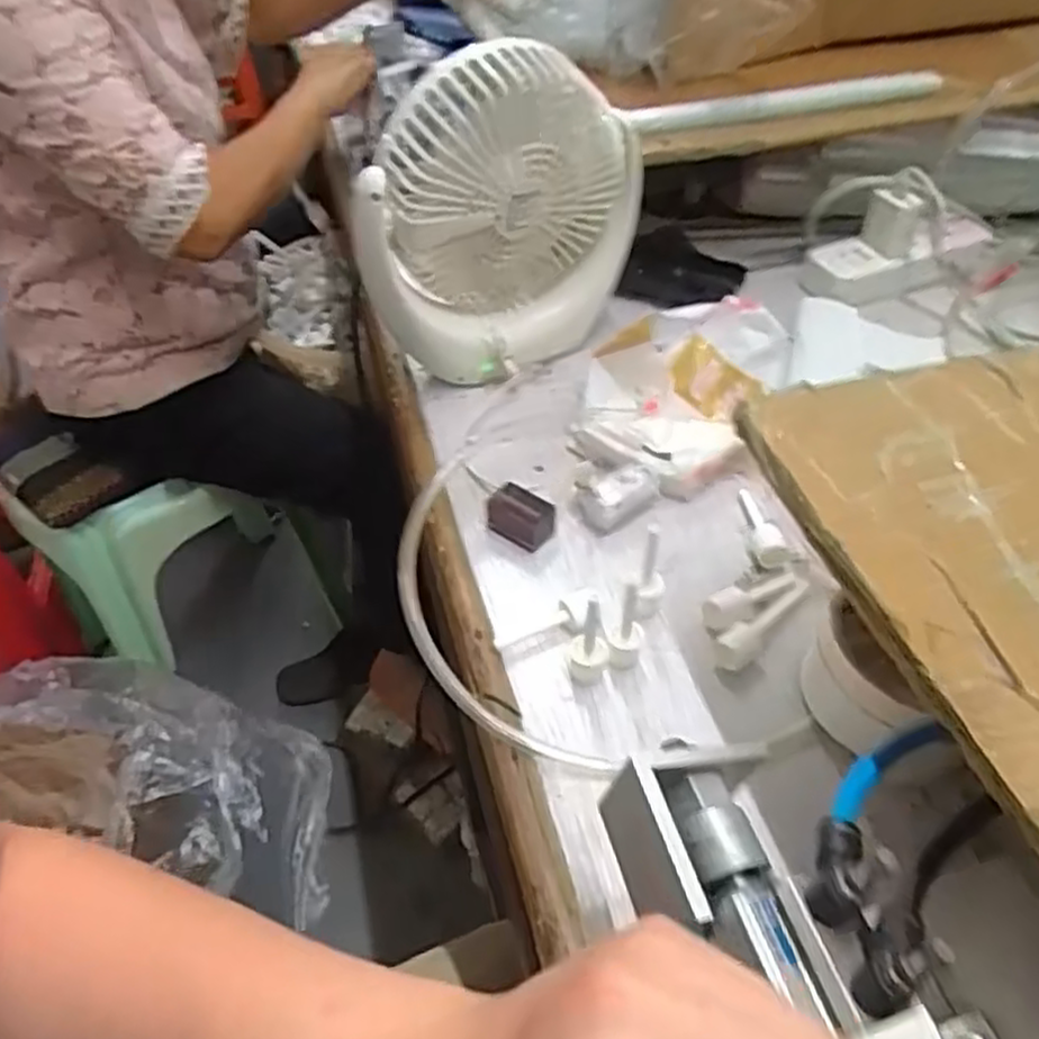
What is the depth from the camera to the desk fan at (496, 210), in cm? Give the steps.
Opposite edges: (494, 39), (492, 380)
Real size parallel to the image plane ≈ 23.3 cm
Apparent size = √((494 − 492)² + (380 − 39)²) = 341 px
Focal length ≈ 820 px
Distance from the camera = focal length × real size / apparent size = 820 × 23.3 / 341 = 56.0 cm
